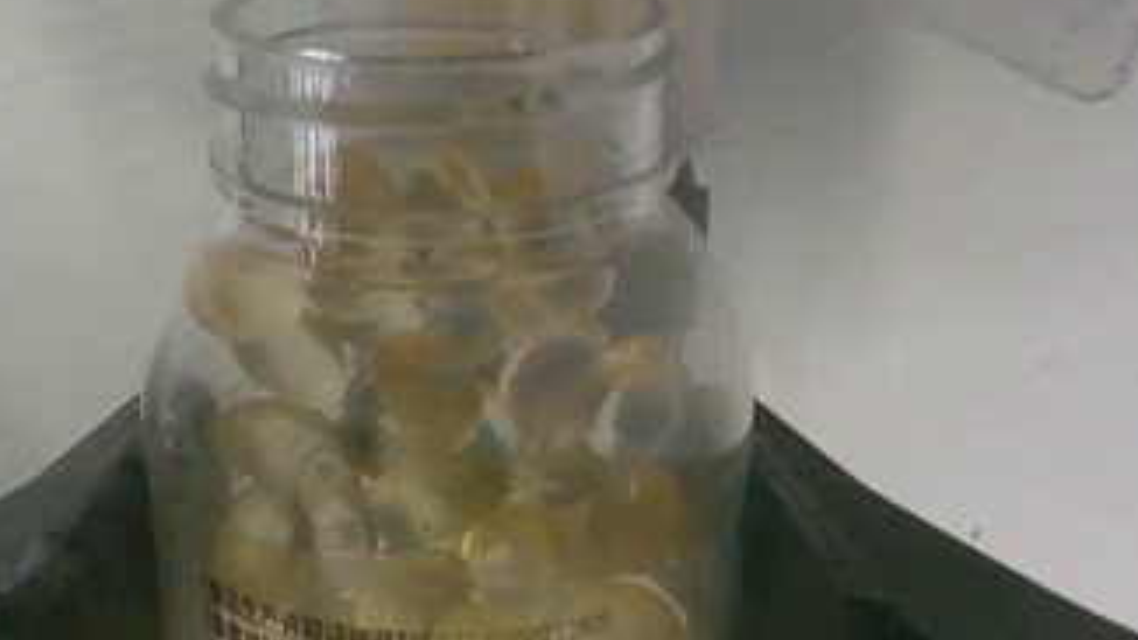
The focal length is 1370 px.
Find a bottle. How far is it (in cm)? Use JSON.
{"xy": [449, 389], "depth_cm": 9.6}
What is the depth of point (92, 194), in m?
0.18
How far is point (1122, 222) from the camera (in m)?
0.18
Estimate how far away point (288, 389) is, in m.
0.10
